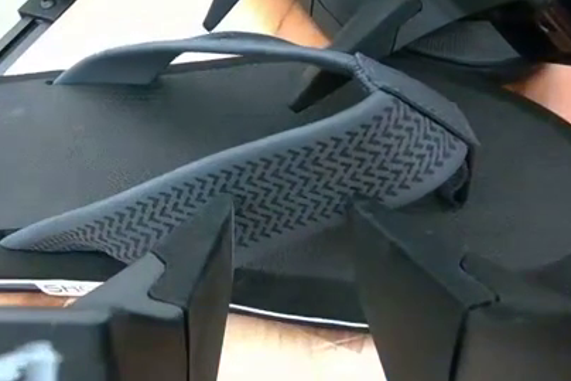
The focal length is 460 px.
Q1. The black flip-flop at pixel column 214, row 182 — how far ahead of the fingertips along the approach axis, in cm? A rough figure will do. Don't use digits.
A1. One centimetre.

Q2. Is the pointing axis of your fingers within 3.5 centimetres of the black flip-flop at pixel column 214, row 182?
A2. Yes.

